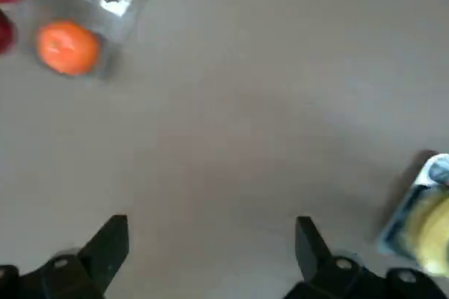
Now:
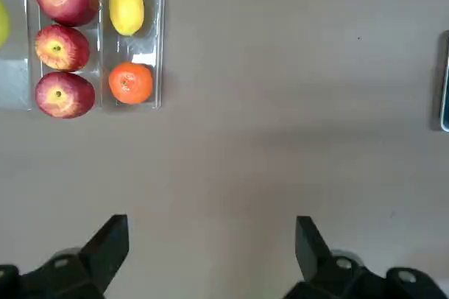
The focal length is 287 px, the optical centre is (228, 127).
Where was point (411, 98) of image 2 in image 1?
[364, 199]
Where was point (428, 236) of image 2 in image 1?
out of view
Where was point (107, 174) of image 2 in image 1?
[8, 131]
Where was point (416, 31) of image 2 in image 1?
[399, 134]
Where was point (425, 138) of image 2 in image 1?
[359, 244]
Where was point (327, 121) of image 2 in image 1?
[270, 184]
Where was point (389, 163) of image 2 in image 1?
hidden
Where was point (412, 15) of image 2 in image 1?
[403, 117]
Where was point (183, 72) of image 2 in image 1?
[140, 62]
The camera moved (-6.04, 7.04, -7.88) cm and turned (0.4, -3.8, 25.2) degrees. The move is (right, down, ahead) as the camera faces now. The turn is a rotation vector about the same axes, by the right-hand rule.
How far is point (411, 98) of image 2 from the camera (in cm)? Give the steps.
In image 1: (364, 199)
Lens distortion: small
With the camera's turn undone = (364, 199) rotated by (-0.4, 3.8, -25.2) degrees = (407, 132)
Disparity in y = 132 - 98 = 34 px
Pixels from centre = 132 - 127 = 5 px
Depth = (focal length × move down - pixels from centre × move ahead) / disparity = (287 × 7.04 - 5 × (-7.88)) / 34 = (2020.48 - (-39.4)) / 34 = 2059.88 / 34 = 60.6 cm
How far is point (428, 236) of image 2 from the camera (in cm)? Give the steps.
In image 1: out of view, so can't triangulate
Depth by eye ≈ 66.0 cm
